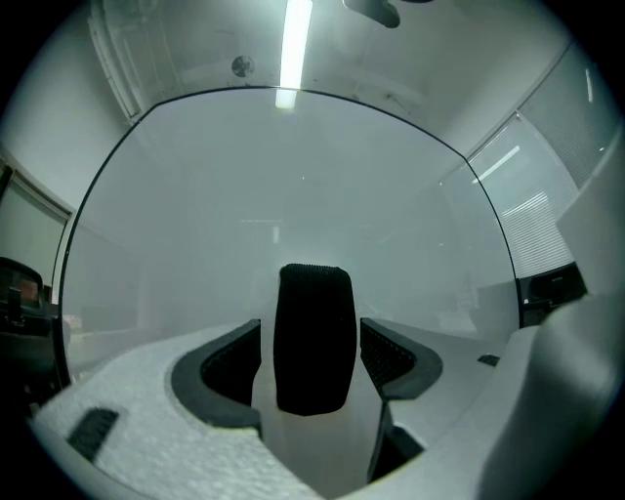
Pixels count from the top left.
camera depth of pixel (185, 332): 106 millimetres
